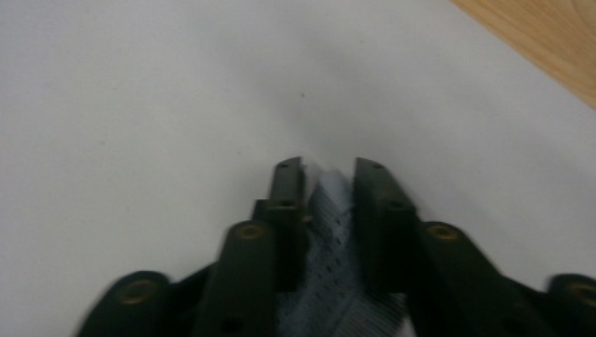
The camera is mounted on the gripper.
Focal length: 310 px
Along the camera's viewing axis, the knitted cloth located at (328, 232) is 3in out.
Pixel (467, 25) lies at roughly 6in from the camera.
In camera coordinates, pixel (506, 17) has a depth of 6in.
